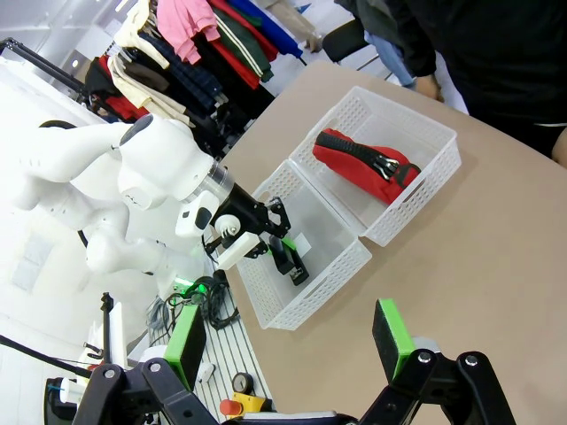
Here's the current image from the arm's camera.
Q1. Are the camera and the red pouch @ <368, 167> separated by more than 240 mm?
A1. Yep.

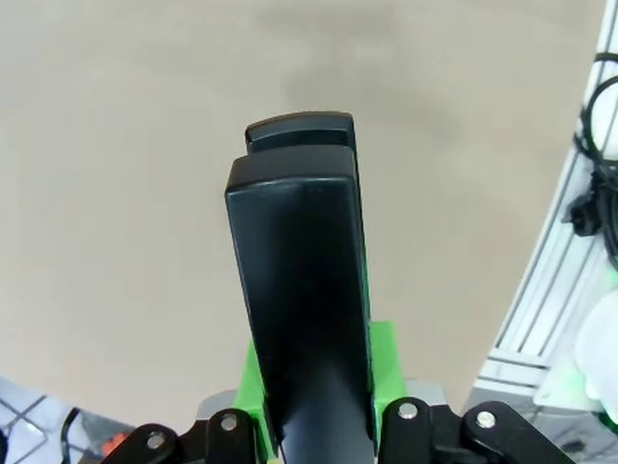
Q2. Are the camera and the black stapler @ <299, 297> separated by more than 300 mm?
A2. Nope.

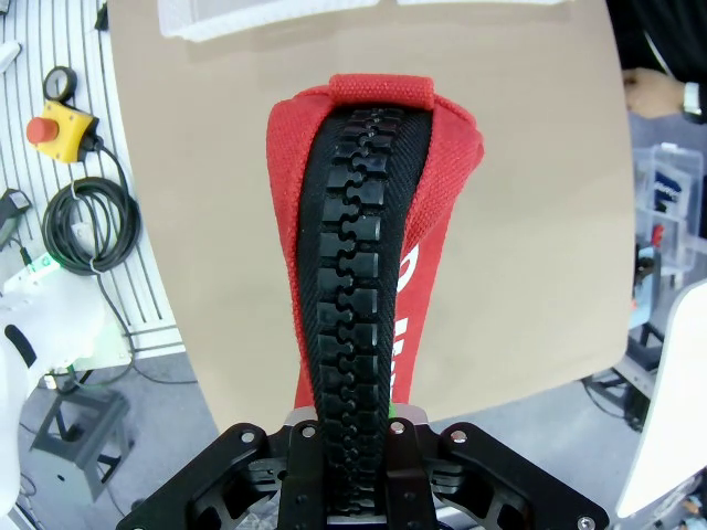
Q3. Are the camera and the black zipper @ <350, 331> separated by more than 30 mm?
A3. Yep.

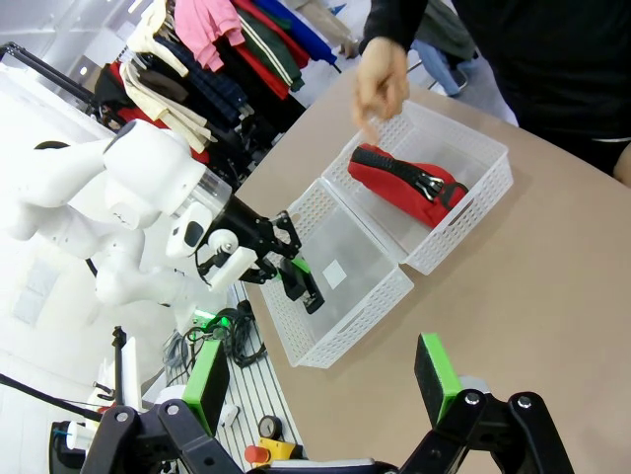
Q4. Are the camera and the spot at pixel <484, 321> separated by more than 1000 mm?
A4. Nope.

